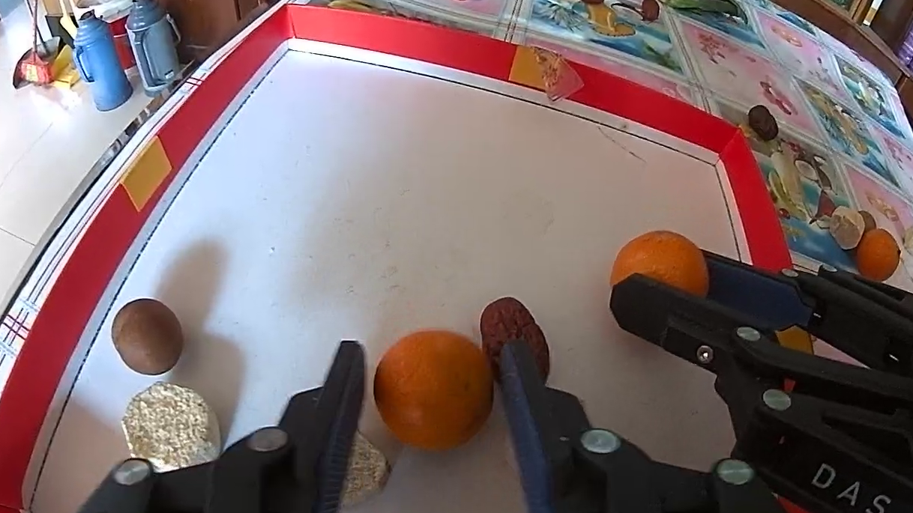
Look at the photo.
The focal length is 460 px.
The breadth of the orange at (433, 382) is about 28 millimeters.
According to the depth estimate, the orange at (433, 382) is 99 millimeters from the camera.
